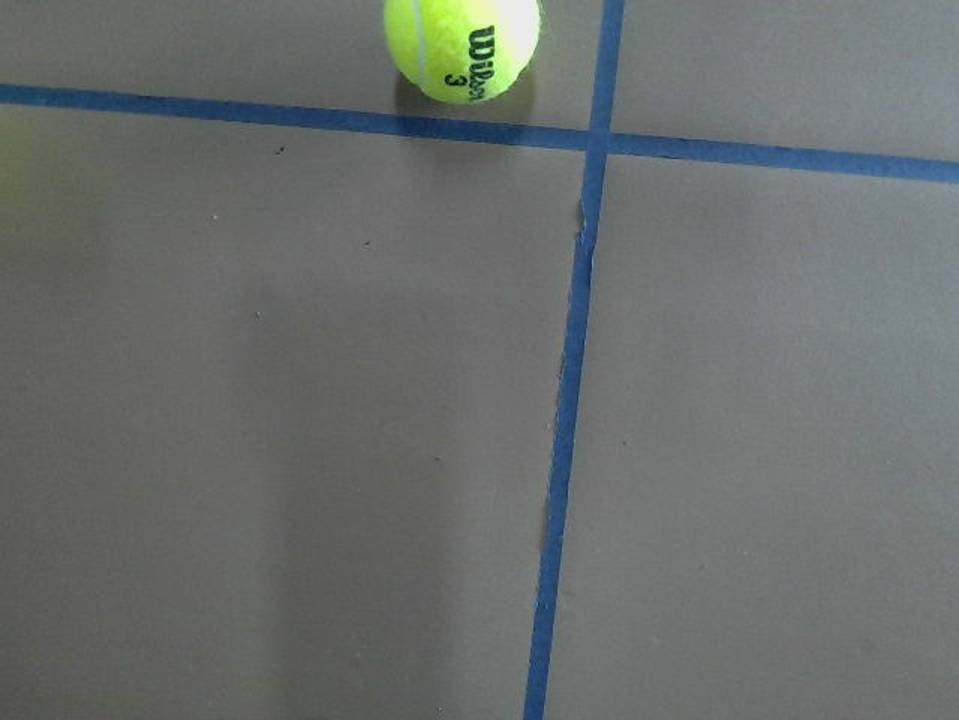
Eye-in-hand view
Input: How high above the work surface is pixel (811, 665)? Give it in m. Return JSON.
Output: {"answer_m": 0.000}
